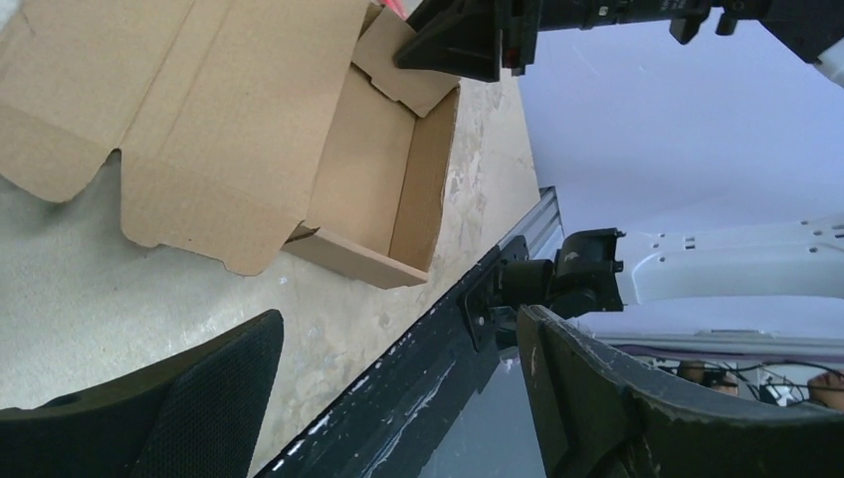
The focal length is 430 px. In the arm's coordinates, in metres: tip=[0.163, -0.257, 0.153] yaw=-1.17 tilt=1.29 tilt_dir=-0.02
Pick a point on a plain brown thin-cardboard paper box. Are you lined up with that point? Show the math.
Plain brown thin-cardboard paper box: at (174, 80)
Where the gripper would land if it went straight down: (191, 320)
Gap right in the picture ~ -0.037 m
Gap up in the picture ~ 0.113 m
Picture right, in the arm's axes = (cos(yaw), sin(yaw)) = (cos(-1.17), sin(-1.17)) = (0.390, -0.921)
Picture up, in the arm's axes = (-sin(yaw), cos(yaw)) = (0.921, 0.390)
Move = gap right * picture right + gap up * picture up = -0.037 * (0.390, -0.921) + 0.113 * (0.921, 0.390) = (0.090, 0.078) m
New position = tip + move = (0.163, -0.257) + (0.090, 0.078) = (0.253, -0.179) m
Distance to move = sqrt(0.090**2 + 0.078**2) = 0.119 m
Lined up (within 0.02 m)? 0.119 >= 0.02, so no
